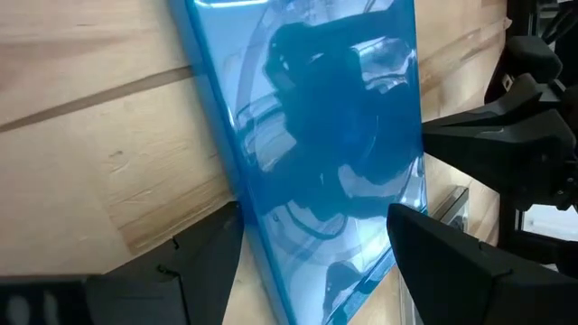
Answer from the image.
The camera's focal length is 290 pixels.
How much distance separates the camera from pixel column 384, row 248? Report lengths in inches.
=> It's 7.0 inches away.
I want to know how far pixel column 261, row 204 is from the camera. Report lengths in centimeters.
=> Close to 11.2 centimeters.
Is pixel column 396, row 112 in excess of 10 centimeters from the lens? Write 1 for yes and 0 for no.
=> 1
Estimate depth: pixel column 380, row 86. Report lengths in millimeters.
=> That's 163 millimeters.
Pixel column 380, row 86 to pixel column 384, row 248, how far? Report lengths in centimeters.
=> Roughly 9.6 centimeters.
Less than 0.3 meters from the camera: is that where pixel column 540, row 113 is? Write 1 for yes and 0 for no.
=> 1
